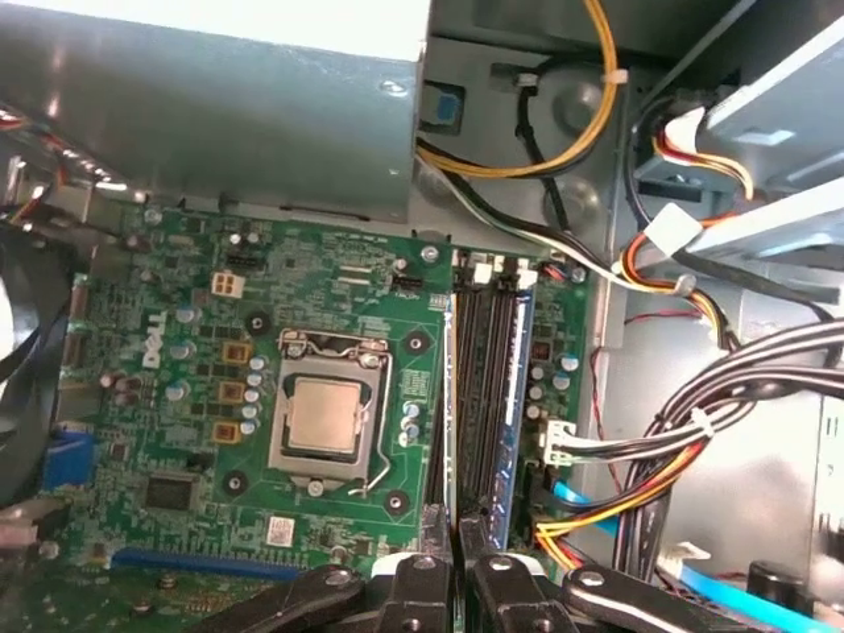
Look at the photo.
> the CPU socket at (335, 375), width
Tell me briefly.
That'd be about 0.049 metres.
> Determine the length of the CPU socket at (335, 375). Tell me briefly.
around 0.072 metres
